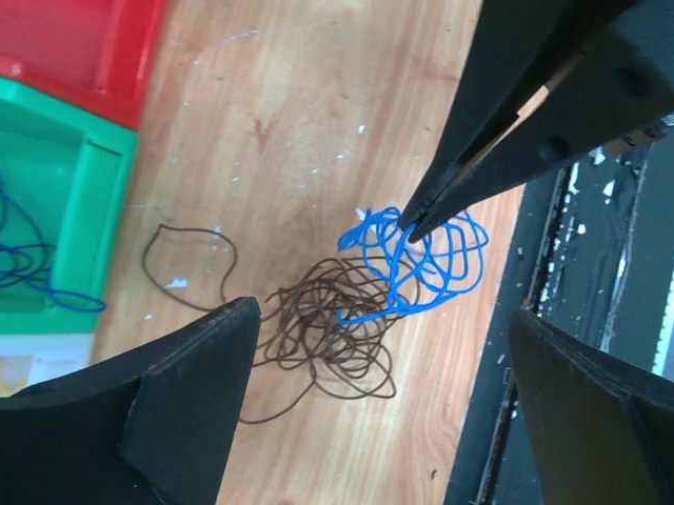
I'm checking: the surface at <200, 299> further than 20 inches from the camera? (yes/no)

No.

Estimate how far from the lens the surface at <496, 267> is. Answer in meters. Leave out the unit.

0.344

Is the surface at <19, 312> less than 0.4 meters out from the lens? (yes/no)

Yes.

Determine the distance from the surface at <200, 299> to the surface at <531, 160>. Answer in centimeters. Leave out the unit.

24.6

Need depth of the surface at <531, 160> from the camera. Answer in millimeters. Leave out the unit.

125

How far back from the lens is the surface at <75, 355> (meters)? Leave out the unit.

0.270

